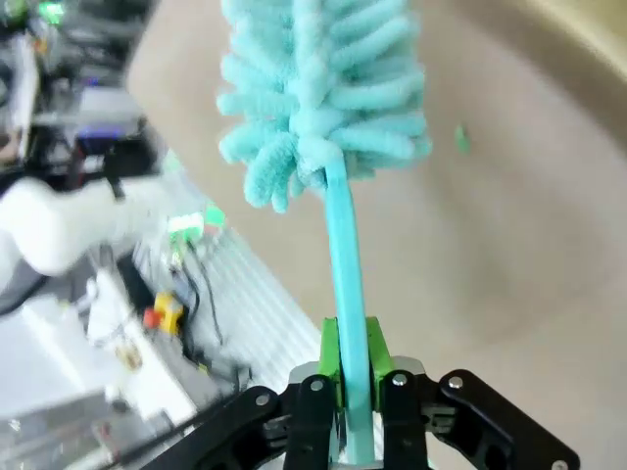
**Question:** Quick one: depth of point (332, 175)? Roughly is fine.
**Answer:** I'd estimate 13 cm.

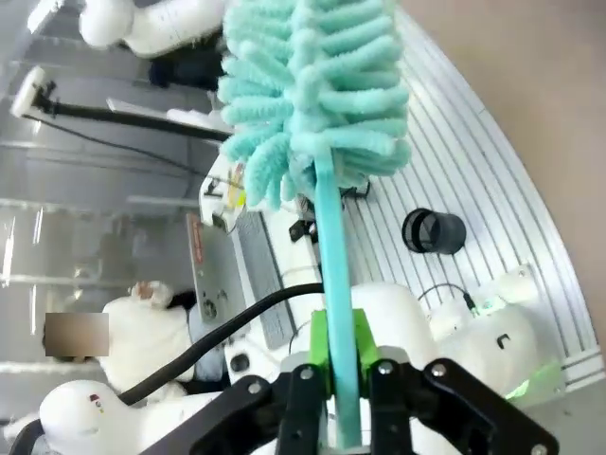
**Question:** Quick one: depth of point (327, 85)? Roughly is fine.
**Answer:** I'd estimate 12 cm.

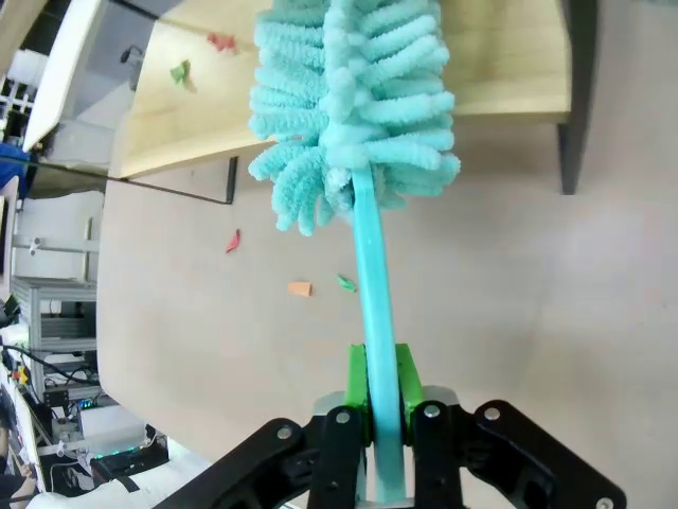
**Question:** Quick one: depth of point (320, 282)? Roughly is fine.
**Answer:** I'd estimate 40 cm.

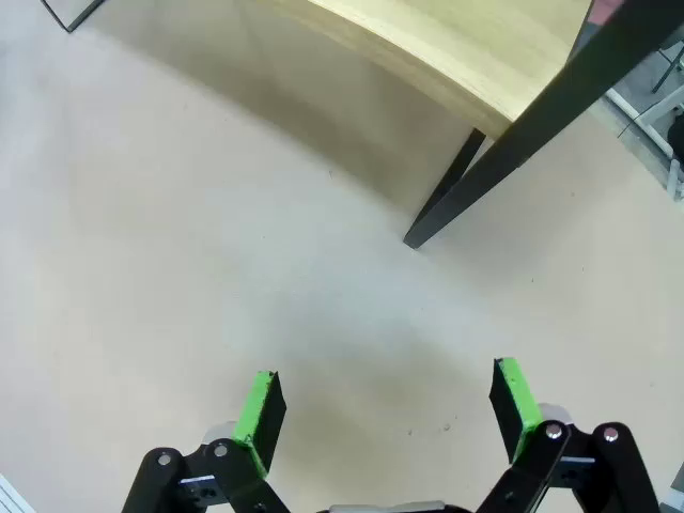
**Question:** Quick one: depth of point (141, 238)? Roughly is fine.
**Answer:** I'd estimate 25 cm.

